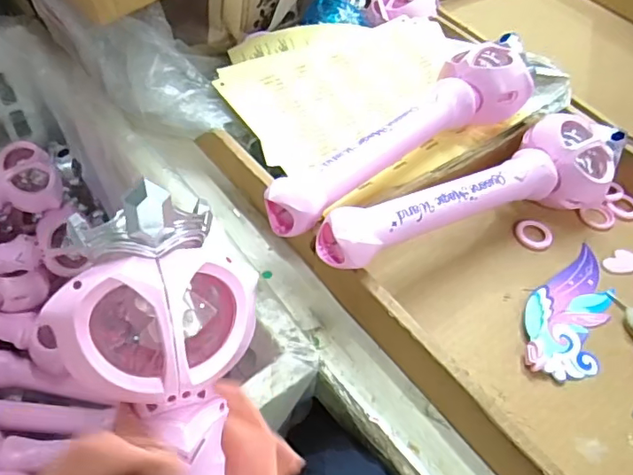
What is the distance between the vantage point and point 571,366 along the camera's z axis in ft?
1.543

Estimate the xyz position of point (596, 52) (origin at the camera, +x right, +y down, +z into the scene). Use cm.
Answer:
(40.8, -27.0, 79.4)

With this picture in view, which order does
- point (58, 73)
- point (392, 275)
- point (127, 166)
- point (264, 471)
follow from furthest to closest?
point (58, 73) > point (127, 166) > point (392, 275) > point (264, 471)

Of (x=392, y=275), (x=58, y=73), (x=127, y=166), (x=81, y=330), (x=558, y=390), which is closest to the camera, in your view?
(x=81, y=330)

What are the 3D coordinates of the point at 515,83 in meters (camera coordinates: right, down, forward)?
(0.208, -0.161, 0.568)

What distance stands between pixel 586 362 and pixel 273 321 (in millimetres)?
276

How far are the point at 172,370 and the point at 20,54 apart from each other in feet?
2.103

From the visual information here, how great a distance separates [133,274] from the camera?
25.2cm

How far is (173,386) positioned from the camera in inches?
9.96

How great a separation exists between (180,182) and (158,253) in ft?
0.926

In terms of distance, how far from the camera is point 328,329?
483mm

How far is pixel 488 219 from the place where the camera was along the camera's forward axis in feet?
1.890

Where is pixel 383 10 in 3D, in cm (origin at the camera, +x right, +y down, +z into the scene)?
(8.9, -30.3, 72.6)

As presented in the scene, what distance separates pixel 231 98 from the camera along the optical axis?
56.5 centimetres

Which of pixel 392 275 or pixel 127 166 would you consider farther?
pixel 127 166

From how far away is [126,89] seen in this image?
0.563 m

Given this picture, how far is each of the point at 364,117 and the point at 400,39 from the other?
0.145 meters

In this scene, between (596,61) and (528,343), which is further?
(596,61)

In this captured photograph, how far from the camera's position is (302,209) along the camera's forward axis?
17.72 inches

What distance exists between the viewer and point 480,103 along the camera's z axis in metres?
0.574

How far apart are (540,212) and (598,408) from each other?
0.218 metres

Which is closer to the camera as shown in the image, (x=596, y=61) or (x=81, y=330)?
(x=81, y=330)

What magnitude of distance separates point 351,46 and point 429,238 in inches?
10.51
